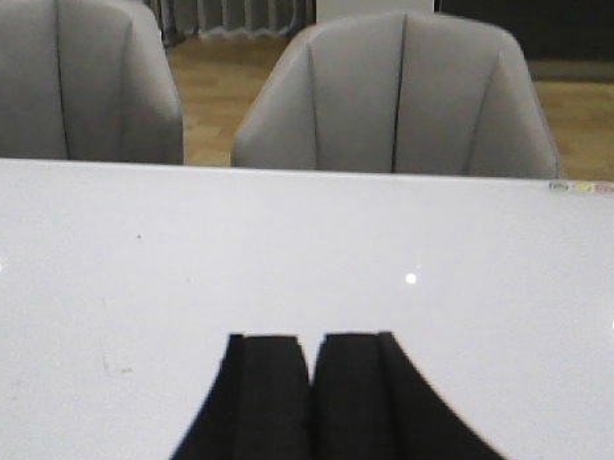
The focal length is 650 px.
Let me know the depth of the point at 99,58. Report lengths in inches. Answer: Roughly 44.5 inches.
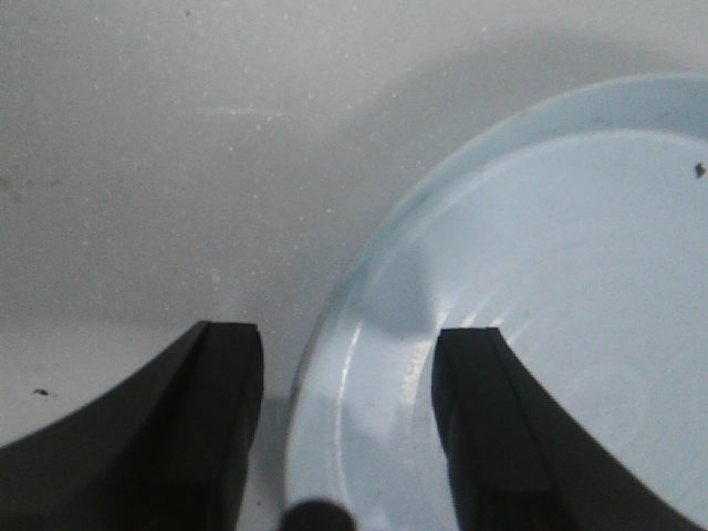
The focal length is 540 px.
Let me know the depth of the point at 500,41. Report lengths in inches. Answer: Roughly 5.5 inches.
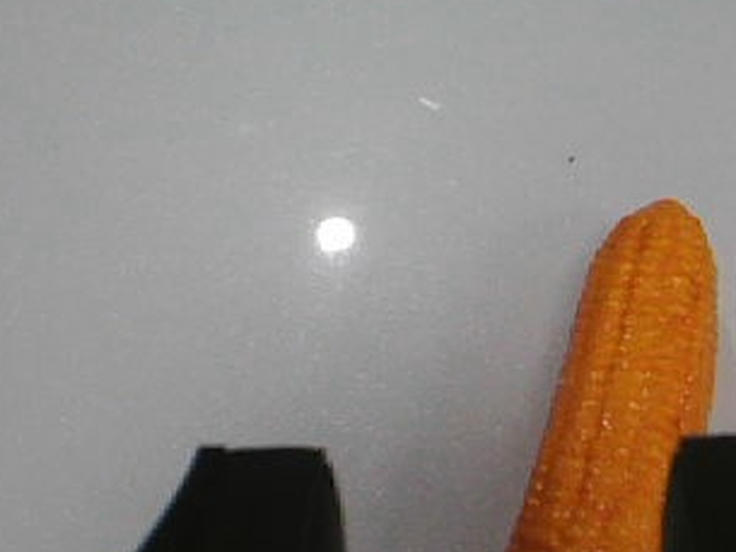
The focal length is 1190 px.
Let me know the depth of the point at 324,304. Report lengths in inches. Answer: Roughly 14.7 inches.
